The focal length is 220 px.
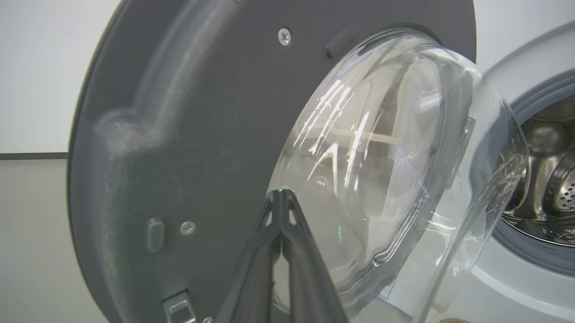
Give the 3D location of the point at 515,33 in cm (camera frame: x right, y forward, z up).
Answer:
(30.9, 27.8, 16.8)

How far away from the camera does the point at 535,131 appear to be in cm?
31.7

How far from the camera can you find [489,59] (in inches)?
11.96

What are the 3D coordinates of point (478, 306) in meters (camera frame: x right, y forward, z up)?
(0.377, 0.413, -0.291)

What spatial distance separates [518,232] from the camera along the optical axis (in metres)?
0.357

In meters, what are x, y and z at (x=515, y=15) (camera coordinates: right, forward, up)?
(0.305, 0.272, 0.190)

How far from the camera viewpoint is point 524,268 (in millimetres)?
362

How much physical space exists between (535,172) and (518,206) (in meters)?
0.062

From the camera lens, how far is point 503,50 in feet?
0.958

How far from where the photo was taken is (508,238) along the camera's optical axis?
0.366 m

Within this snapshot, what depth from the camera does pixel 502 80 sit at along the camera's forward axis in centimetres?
31.0

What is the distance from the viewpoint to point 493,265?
0.389m

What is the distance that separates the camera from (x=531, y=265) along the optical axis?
0.356 metres
